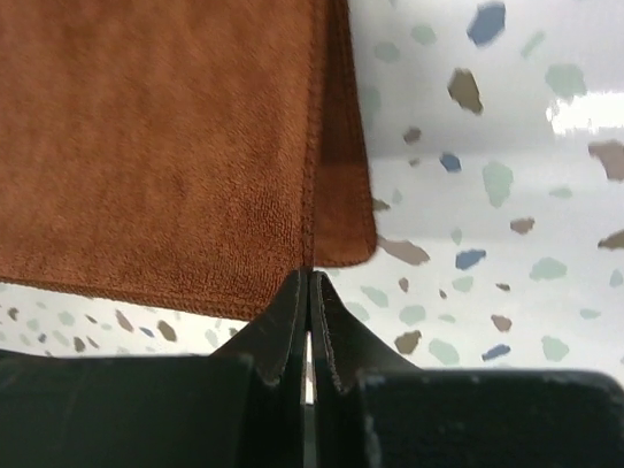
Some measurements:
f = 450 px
| the point at 475,162 z distance from camera | 0.19 metres |
| the point at 483,9 z distance from camera | 0.17 metres |
| the point at 95,105 z distance from camera | 0.20 metres |
| the point at 371,28 z distance from camera | 0.18 metres |
| the point at 189,323 z distance from camera | 0.32 metres |
| the point at 49,170 z distance from camera | 0.21 metres |
| the point at 48,56 depth from viewpoint | 0.22 metres |
